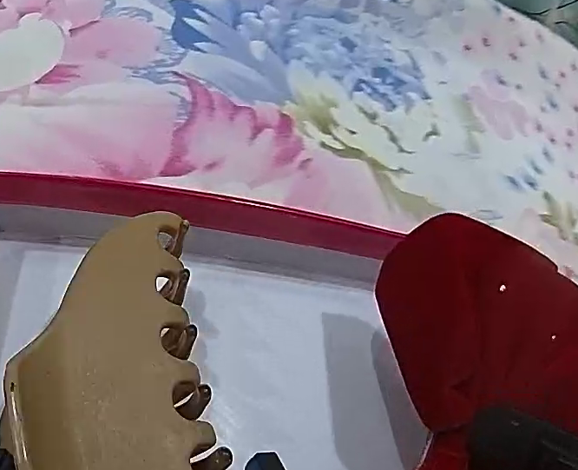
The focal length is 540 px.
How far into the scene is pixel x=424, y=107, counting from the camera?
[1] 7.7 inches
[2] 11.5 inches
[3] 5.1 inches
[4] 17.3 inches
[2] 11.5 inches
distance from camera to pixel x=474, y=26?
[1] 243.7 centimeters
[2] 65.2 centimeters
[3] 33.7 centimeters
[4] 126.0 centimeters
[3] 33.7 centimeters
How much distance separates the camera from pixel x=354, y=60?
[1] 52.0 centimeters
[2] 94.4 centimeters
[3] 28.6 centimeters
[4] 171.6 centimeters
[3] 28.6 centimeters
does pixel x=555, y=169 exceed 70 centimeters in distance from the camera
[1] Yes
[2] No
[2] No
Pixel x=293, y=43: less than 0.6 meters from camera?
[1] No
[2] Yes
[2] Yes
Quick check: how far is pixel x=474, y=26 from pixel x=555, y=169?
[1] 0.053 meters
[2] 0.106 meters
[2] 0.106 meters
